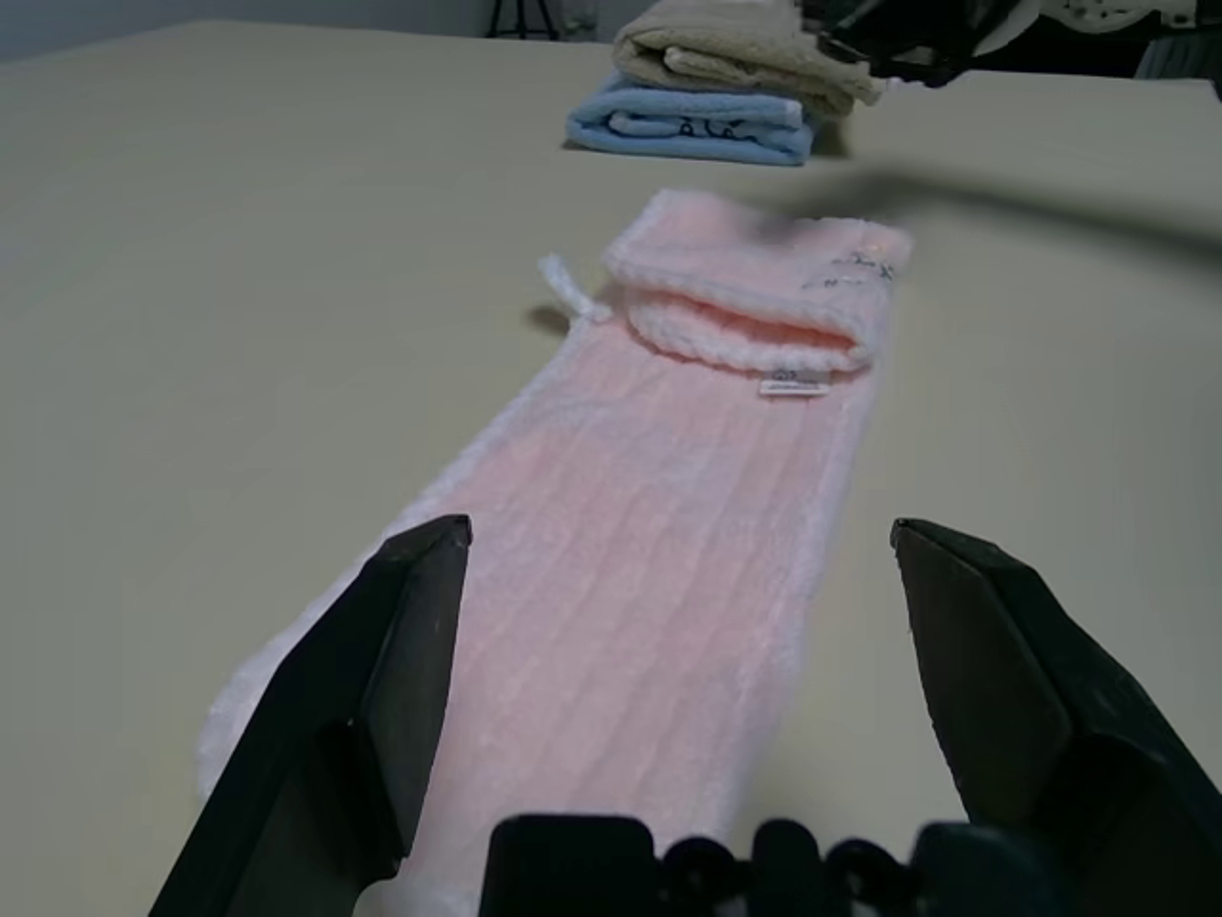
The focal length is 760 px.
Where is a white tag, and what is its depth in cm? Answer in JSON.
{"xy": [799, 383], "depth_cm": 28.9}
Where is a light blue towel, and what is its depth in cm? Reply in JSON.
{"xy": [634, 119], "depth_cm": 52.2}
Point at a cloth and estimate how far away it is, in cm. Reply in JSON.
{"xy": [652, 505], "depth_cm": 23.6}
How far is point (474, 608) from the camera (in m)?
0.21
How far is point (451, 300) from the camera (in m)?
0.37
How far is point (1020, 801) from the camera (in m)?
0.08
